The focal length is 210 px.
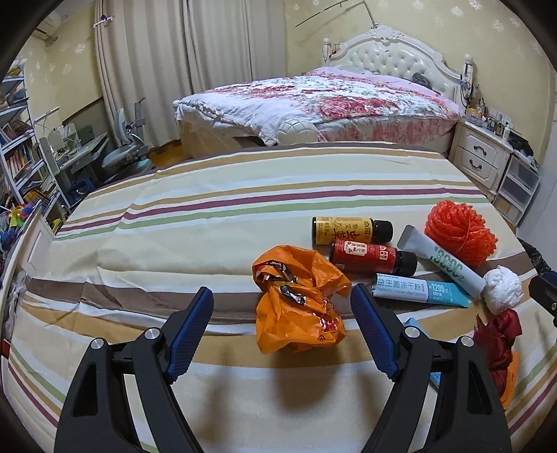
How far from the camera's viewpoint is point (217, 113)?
2.358 feet

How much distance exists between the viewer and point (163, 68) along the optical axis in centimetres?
161.1

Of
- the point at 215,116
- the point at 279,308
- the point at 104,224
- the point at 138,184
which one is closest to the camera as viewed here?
the point at 279,308

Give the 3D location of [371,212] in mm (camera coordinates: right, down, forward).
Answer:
(95, -23, 209)

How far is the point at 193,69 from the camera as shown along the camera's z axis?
1.80 m

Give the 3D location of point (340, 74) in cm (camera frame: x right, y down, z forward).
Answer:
(61.2, -165.3, 169.4)

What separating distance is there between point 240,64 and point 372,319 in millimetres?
3056

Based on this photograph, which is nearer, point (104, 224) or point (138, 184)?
point (104, 224)

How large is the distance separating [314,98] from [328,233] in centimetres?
66.4

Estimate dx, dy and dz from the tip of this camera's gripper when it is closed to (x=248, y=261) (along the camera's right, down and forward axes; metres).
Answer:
(-0.028, -0.012, 0.048)

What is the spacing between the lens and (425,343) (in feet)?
0.20

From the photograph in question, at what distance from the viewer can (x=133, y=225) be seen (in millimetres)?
228

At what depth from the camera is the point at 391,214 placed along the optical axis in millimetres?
204

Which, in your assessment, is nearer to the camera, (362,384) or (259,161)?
(362,384)

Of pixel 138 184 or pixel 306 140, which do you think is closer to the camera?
pixel 138 184

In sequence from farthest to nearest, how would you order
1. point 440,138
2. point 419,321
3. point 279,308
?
1. point 440,138
2. point 419,321
3. point 279,308

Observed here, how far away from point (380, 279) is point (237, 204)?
169 mm

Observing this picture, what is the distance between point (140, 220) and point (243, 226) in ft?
0.49

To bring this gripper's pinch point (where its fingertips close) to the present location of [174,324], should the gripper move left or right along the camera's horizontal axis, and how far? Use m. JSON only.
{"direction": "left", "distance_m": 0.046}

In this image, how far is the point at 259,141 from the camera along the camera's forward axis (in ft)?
1.74

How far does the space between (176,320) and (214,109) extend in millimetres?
908

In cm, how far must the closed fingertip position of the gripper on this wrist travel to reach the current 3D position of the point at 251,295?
3.5

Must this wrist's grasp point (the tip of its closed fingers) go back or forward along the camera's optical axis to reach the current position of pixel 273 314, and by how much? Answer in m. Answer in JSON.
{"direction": "back", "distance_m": 0.029}

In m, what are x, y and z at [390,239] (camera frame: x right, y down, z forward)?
(0.095, 0.005, 0.170)

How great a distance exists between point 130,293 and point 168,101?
2690 millimetres

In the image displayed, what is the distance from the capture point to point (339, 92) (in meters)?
0.81

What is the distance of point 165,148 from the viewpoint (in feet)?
7.53
